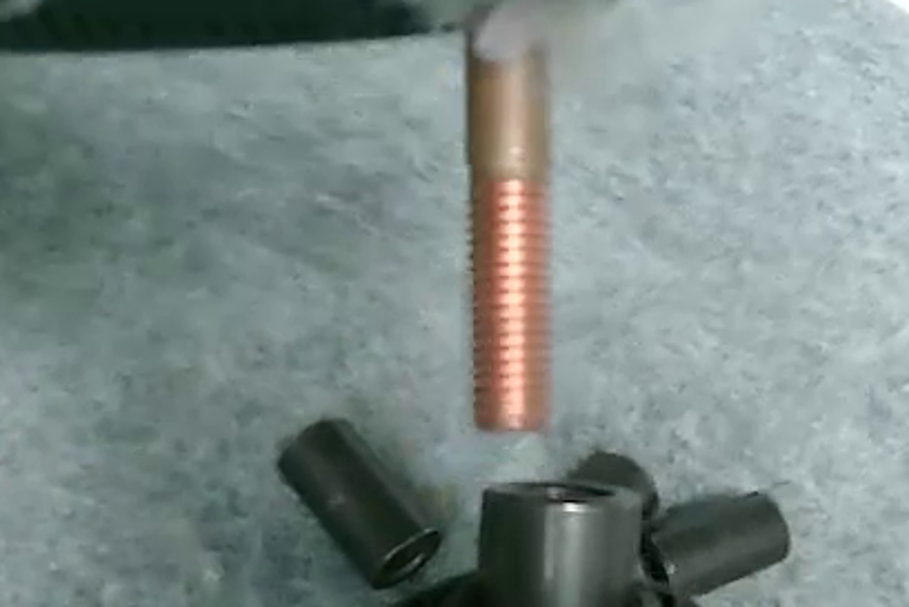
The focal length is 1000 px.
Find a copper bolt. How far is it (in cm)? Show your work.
Location: (507, 92)
Opposite edges: (507, 58), (512, 429)
Apparent span = √((512 − 507)² + (429 − 58)²) = 371 px
True span ≈ 4.1 cm
Distance = focal length × true span / apparent span = 1000 × 4.1 / 371 = 11.1 cm
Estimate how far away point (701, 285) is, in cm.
28.8
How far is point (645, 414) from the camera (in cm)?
25.1
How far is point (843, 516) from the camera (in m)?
0.250
